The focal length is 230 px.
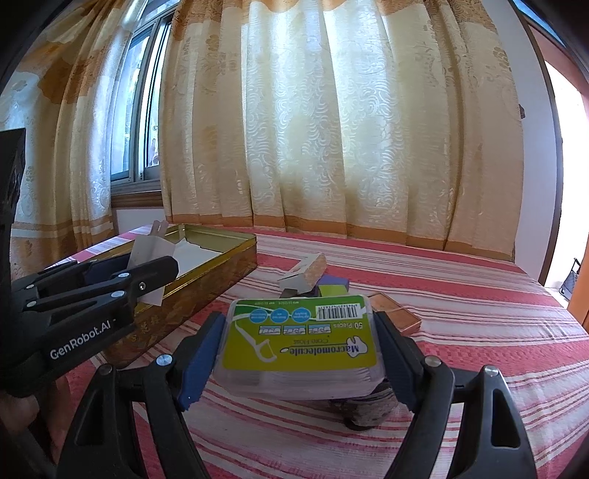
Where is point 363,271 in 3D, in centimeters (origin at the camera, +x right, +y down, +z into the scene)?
(11.3, 3.0, 37.3)

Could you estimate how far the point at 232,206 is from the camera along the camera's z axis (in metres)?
0.591

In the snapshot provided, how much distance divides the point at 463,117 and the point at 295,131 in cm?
42.2

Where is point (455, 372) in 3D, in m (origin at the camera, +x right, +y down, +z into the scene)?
(0.061, 0.045, 0.062)

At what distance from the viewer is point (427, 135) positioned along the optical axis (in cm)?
40.7

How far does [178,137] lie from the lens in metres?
0.537

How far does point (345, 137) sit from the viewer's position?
0.474m

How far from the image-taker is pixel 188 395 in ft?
0.204

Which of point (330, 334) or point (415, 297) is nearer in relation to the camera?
point (330, 334)

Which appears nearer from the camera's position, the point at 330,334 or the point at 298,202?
the point at 330,334

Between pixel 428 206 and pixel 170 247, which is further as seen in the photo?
pixel 428 206

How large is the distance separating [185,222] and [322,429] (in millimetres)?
689

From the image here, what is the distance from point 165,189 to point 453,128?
839 millimetres

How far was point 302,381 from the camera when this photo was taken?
0.084 m

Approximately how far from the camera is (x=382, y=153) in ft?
1.459

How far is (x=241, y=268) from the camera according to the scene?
32.8cm

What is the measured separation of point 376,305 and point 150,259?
229mm

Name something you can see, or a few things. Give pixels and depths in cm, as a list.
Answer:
- floss pick box (300, 339): 10.0 cm
